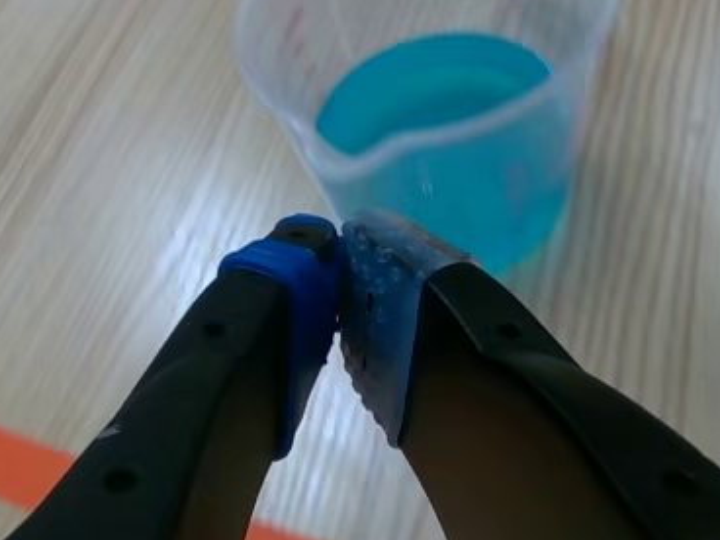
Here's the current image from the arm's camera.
Q1. Let me know whether pixel (85,104) is farther from the camera than 60 cm. Return a boolean.
A1. False

Q2. Let me know whether pixel (501,81) is farther from the camera than 10 cm. Return a boolean.
A2. True

Q3. Let me know whether pixel (552,202) is farther from the camera than 13 cm. Return a boolean.
A3. True

Q4. Let me know whether pixel (233,32) is farther from the camera than 50 cm. Return a boolean.
A4. False

Q5. Let me know whether pixel (296,296) is farther from the camera than 7.7 cm. Return a boolean.
A5. True

Q6. Let me know whether pixel (104,364) is farther from the camera than 30 cm. Return a boolean.
A6. False

Q7. how far apart pixel (104,364) and pixel (552,202)
A7. 15.1 cm

